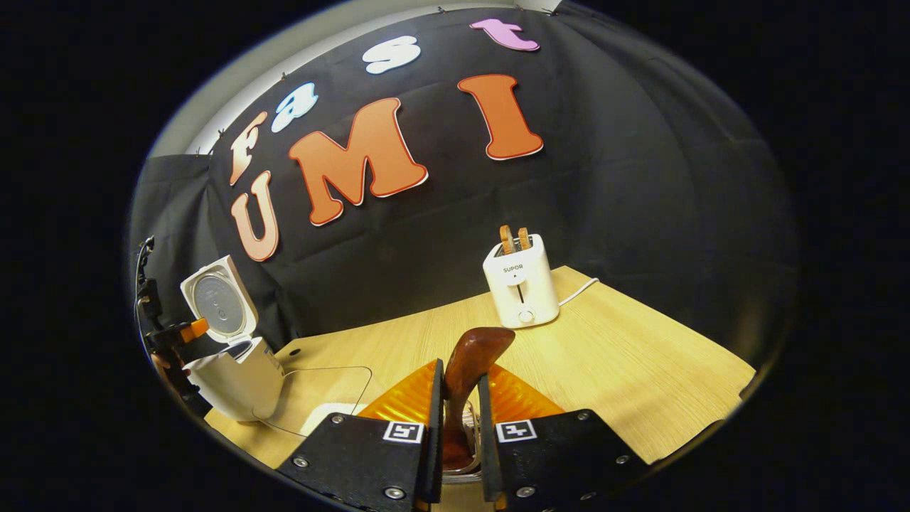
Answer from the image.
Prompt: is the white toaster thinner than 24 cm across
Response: yep

